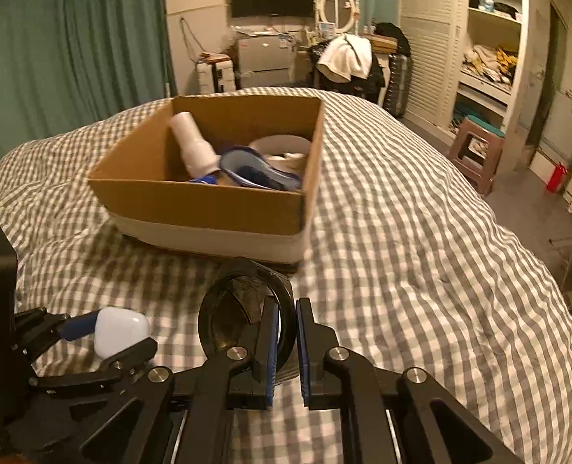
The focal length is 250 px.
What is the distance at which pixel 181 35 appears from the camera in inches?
61.53

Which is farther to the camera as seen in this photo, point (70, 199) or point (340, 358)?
point (70, 199)

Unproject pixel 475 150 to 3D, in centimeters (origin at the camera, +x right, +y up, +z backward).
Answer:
(150.3, 66.1, -153.2)

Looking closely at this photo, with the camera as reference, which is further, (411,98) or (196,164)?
(411,98)

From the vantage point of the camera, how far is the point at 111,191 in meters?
0.193

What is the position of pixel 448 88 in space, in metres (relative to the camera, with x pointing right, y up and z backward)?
(1.525, 1.367, -1.745)

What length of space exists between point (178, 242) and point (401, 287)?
0.231 metres

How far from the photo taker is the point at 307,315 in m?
0.105

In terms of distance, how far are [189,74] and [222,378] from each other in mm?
2460

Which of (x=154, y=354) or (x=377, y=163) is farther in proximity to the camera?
(x=377, y=163)

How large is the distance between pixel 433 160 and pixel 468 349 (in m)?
0.339

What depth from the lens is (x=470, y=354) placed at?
6.40 inches

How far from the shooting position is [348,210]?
0.291m

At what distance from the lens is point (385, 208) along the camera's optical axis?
0.980ft

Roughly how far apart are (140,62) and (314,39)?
1.560 metres

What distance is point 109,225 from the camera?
28.0cm

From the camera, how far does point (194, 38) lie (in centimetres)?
161.9

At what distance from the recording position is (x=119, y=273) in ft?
0.773

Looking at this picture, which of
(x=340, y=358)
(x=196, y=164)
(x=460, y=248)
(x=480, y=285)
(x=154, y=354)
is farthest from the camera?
(x=196, y=164)

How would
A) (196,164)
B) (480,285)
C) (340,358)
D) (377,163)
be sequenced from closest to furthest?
(340,358) < (480,285) < (196,164) < (377,163)

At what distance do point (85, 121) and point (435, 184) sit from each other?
2.611m

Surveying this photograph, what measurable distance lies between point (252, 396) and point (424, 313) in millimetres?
205

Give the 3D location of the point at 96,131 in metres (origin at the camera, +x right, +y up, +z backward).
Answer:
(-0.467, 0.251, -0.459)
